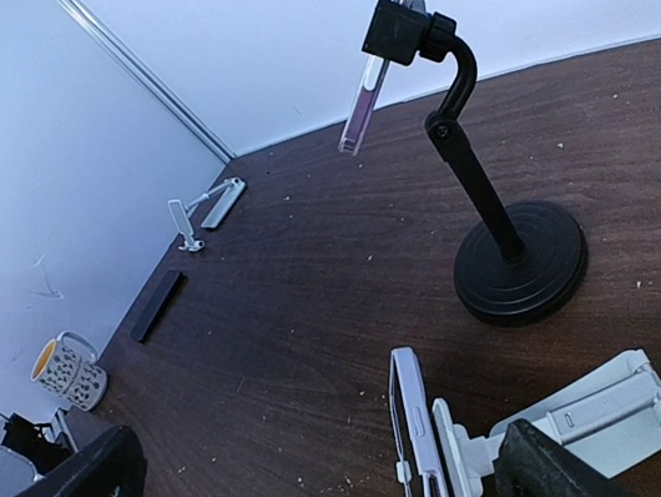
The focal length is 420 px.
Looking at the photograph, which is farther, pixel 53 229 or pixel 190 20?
pixel 53 229

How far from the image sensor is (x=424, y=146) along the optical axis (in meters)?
0.504

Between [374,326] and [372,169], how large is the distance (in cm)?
24.3

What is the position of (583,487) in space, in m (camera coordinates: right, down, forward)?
(0.047, 0.045, 0.061)

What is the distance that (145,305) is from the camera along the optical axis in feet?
2.548

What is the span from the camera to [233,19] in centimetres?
65.2

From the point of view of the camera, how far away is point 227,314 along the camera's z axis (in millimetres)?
548

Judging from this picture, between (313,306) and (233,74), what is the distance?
549 mm

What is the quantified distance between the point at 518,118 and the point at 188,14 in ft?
2.015

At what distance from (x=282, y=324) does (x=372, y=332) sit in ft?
0.416

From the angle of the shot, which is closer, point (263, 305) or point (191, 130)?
point (263, 305)

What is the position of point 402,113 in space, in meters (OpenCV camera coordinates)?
(0.106, -0.196, 0.591)

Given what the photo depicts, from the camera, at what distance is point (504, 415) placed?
0.823 ft

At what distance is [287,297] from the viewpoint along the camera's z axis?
0.488 m

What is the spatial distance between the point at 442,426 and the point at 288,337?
26.3 cm

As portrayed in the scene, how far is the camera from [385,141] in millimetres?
569

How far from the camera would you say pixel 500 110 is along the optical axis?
44.9 centimetres

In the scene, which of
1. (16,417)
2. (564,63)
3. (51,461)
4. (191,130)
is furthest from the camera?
(191,130)

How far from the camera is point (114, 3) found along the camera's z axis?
2.364 ft

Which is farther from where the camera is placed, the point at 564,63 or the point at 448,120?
the point at 564,63

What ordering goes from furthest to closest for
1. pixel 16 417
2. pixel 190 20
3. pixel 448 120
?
pixel 190 20
pixel 16 417
pixel 448 120

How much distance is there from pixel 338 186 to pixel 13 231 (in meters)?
0.662

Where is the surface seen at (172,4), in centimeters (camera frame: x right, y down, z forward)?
(-29.7, -46.1, 67.1)
